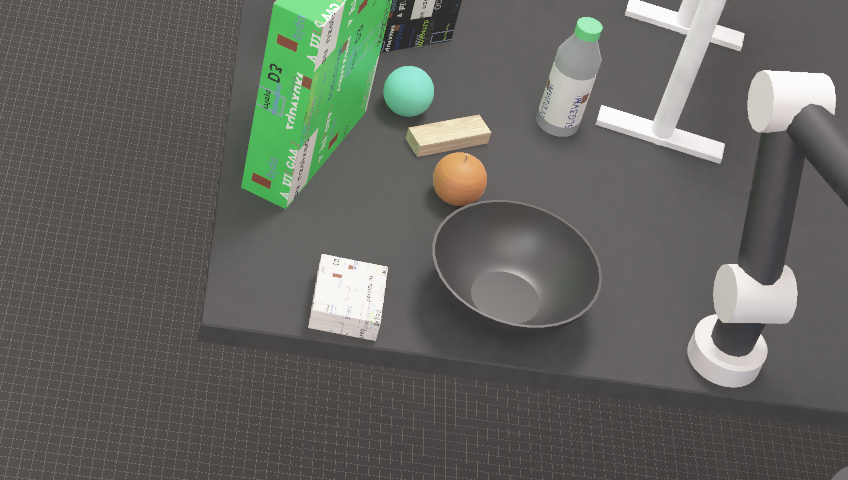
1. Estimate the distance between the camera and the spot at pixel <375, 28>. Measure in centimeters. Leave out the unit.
200
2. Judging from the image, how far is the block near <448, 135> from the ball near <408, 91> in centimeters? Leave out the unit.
7
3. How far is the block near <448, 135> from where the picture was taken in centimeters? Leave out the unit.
210
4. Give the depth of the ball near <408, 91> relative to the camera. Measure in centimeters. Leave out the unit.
209
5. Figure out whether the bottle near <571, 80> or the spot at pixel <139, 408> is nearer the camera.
bottle near <571, 80>
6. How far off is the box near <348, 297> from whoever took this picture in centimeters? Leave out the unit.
187
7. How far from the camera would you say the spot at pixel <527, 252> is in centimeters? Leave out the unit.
199
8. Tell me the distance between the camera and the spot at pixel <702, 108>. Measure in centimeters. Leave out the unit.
226
